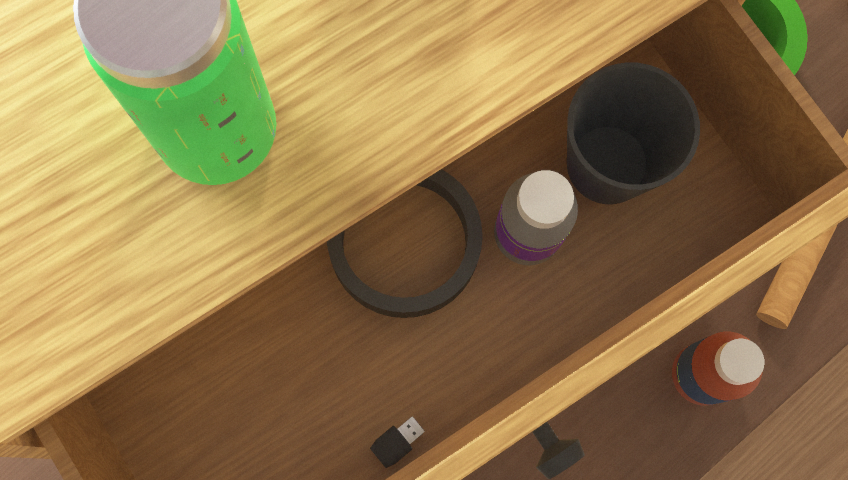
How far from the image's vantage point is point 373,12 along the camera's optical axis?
1.835 feet

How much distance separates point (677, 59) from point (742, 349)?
20.1 centimetres

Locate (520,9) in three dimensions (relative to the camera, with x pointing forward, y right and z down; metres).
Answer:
(0.561, 0.049, -0.117)

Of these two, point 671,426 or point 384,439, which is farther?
point 671,426

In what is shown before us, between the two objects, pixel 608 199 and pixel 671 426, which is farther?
pixel 671 426

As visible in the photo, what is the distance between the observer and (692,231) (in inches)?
27.18

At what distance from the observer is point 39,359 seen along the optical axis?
51.9cm

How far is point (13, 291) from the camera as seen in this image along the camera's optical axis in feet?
1.725

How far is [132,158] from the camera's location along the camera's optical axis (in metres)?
0.541

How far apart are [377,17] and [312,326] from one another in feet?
0.677

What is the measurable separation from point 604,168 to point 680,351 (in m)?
0.210

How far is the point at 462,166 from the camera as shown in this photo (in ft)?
2.284

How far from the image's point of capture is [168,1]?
40.0 centimetres

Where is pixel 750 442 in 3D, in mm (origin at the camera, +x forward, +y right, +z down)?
(1486, 441, 273)

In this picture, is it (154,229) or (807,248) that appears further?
(807,248)

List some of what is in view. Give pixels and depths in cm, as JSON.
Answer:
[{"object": "cup", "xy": [629, 132], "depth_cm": 69.7}]

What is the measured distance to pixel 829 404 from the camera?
1499mm

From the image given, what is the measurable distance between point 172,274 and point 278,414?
0.534 ft
